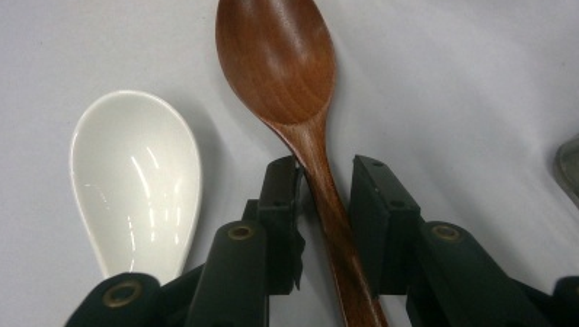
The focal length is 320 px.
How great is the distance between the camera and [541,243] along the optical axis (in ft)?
0.341

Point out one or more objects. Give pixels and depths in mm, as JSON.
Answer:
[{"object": "white ceramic spoon", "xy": [134, 173], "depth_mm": 111}, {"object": "brown wooden spoon", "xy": [281, 58], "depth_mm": 98}]

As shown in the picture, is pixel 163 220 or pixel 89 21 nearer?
pixel 163 220

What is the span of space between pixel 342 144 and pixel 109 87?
0.095 m

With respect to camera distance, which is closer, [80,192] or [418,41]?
[80,192]

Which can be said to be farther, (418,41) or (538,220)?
(418,41)

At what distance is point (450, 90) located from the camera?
120 millimetres

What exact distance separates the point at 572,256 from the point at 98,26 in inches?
7.83

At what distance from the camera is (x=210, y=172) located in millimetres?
115

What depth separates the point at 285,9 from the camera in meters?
0.102

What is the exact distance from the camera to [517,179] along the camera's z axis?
0.362 feet

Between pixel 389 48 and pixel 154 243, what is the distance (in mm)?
115

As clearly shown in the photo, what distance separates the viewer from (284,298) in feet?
0.337

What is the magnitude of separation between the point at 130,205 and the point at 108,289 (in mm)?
62

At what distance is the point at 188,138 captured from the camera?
10.4 cm

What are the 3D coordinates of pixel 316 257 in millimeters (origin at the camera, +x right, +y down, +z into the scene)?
(9, 32, 106)

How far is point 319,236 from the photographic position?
0.340ft

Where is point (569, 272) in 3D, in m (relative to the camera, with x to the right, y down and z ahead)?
(0.091, 0.036, 0.101)
